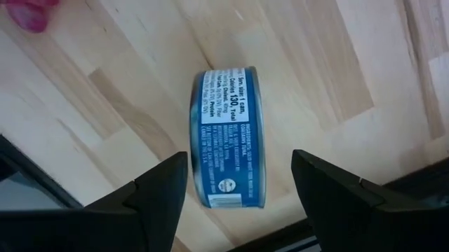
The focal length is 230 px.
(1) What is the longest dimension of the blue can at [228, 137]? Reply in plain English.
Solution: The object referred to as the blue can at [228, 137] is roughly 7 cm long.
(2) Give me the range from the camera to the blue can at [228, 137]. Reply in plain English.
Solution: The depth of the blue can at [228, 137] is 10 cm.
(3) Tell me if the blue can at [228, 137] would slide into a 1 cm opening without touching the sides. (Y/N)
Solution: N.
